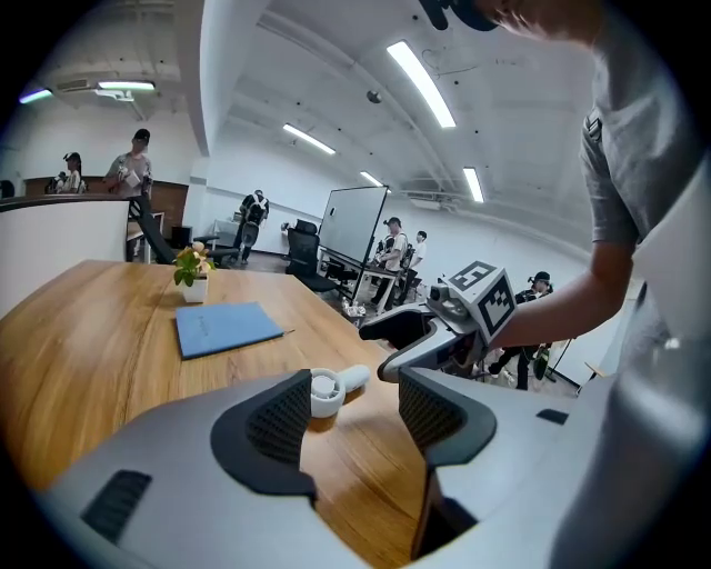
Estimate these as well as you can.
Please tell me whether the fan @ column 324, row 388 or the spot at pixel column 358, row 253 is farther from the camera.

the spot at pixel column 358, row 253

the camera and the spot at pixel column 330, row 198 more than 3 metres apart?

no

